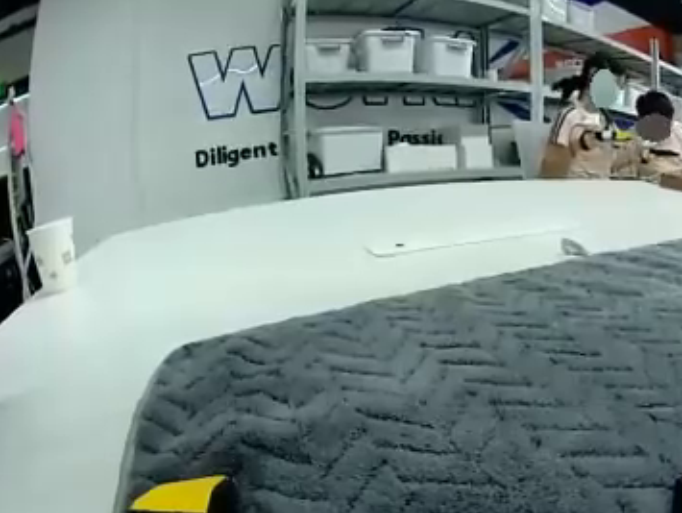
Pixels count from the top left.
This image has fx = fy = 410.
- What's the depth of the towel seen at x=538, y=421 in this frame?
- The range from the camera to the towel seen at x=538, y=421 is 130 mm.
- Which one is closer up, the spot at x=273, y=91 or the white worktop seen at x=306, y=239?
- Weighing the spot at x=273, y=91 against the white worktop seen at x=306, y=239 for camera distance, the nearer is the white worktop seen at x=306, y=239.
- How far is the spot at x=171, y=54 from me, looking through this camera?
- Relative to the camera, the spot at x=171, y=54 sits at a depth of 2206 mm.
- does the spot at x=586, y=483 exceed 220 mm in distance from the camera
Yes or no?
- no
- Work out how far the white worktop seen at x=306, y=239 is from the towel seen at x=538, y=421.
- The vector from the white worktop seen at x=306, y=239 to the towel seen at x=538, y=421 has a length of 400 mm.
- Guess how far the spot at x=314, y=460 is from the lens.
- The camera sees the spot at x=314, y=460 at a depth of 129 mm.
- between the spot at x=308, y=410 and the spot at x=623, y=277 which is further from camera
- Seen from the camera, of the spot at x=308, y=410 and the spot at x=623, y=277 the further one is the spot at x=623, y=277.
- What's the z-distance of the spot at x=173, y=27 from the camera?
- Relative to the camera, the spot at x=173, y=27 sits at a depth of 2155 mm.
